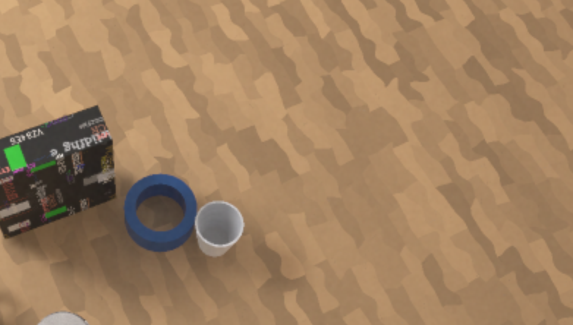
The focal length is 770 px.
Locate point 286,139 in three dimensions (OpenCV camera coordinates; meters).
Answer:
(-0.002, -0.037, 1.270)

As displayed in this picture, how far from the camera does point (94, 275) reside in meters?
1.119

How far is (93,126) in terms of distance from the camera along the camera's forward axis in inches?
38.80

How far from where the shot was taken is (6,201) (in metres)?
0.998

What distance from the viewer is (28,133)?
3.165 feet

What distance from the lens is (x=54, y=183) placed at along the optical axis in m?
1.021

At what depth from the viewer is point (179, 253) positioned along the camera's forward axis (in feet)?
3.799

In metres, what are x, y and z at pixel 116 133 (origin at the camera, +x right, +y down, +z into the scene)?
(-0.274, -0.046, 1.220)

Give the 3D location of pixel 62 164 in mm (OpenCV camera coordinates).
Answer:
(-294, 3, 979)

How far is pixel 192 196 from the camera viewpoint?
3.767 feet

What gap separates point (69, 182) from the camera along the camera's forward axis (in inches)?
40.92

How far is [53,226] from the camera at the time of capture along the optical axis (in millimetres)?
1138
